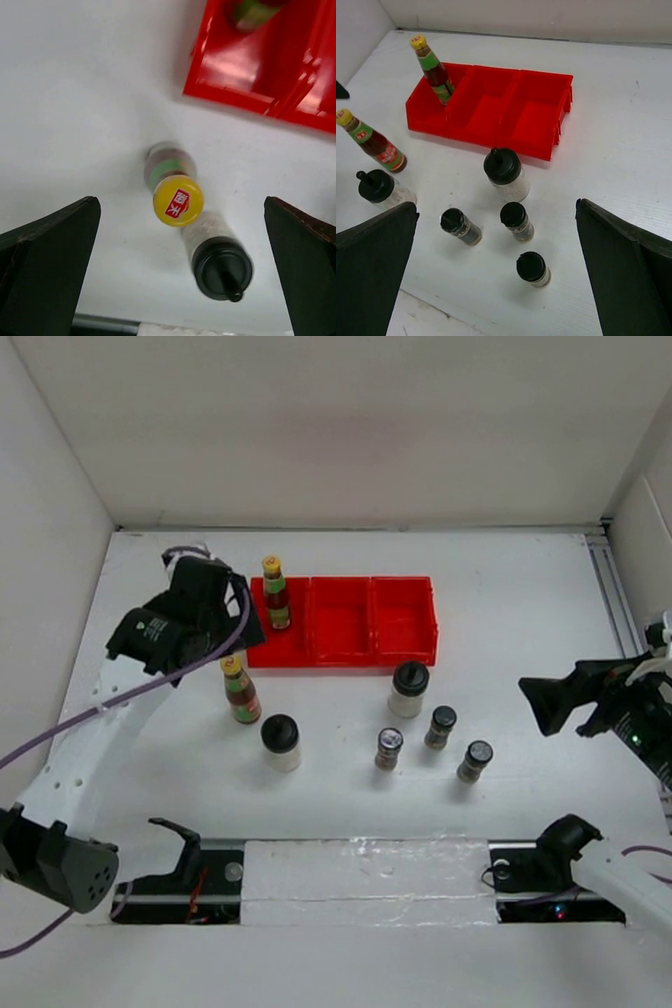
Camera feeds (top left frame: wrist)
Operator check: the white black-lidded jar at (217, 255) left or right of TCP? right
